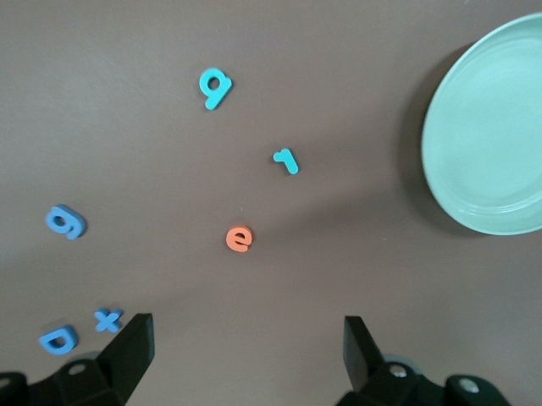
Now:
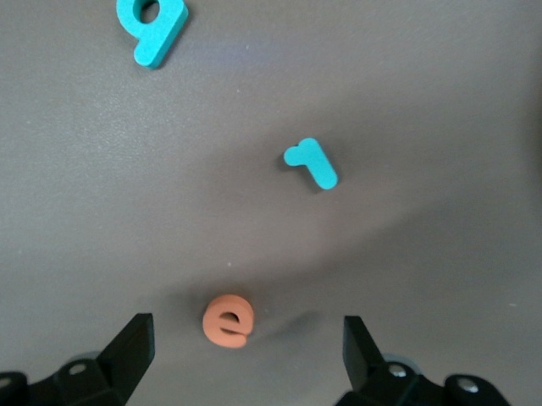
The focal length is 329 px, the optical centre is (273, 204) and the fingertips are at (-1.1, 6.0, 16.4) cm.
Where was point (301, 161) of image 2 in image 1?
[281, 159]
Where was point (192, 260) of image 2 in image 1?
[222, 205]
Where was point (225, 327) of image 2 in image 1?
[237, 240]
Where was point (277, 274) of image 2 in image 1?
[266, 215]
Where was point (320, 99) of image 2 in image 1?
[292, 129]
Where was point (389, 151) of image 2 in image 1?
[325, 157]
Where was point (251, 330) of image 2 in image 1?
[251, 243]
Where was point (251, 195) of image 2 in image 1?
[255, 175]
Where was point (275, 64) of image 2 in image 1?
[271, 111]
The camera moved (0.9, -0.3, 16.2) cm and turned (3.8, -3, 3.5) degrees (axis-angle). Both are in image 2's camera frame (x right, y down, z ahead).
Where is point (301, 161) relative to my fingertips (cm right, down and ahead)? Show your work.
Same point in image 1: (281, 159)
Lens distortion: small
Without the rotation = (281, 159) rotated by (-3.8, 3, -3.5) degrees = (296, 180)
Disparity in y = 180 - 161 = 19 px
Pixels from centre = 180 - 204 = -24 px
Depth = (focal length * move down - pixels from centre * move ahead) / disparity = (329 * (-0.3) - (-24) * 16.2) / 19 = (-98.7 - (-388.8)) / 19 = 290.1 / 19 = 15.3 cm
Right of the camera = (x - centre x) * depth / focal length = (301 - 273) * 15.3 / 329 = 1.3 cm
Down from the camera = (y - centre y) * depth / focal length = (161 - 204) * 15.3 / 329 = -2.0 cm
Offset = (right, down, depth) - fingertips = (1.3, -2.0, 15.3) - (-1.1, 6.0, 16.4) = (2.4, -8.0, -1.1) cm
Between the fingers? no
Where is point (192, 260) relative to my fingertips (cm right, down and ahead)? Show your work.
Same point in image 1: (222, 205)
Lens distortion: small
Without the rotation = (222, 205) rotated by (-3.8, 3, -3.5) degrees = (240, 229)
Disparity in x = 240 - 192 = 48 px
Pixels from centre = 240 - 273 = -33 px
Depth = (focal length * move right - pixels from centre * move ahead) / disparity = (329 * 0.9 - (-33) * 16.2) / 48 = (296.1 - (-534.6)) / 48 = 830.7 / 48 = 17.3 cm
Right of the camera = (x - centre x) * depth / focal length = (192 - 273) * 17.3 / 329 = -4.3 cm
Down from the camera = (y - centre y) * depth / focal length = (260 - 204) * 17.3 / 329 = 2.9 cm
Offset = (right, down, depth) - fingertips = (-4.3, 2.9, 17.3) - (-1.1, 6.0, 16.4) = (-3.2, -3.1, 0.9) cm
Between the fingers? no
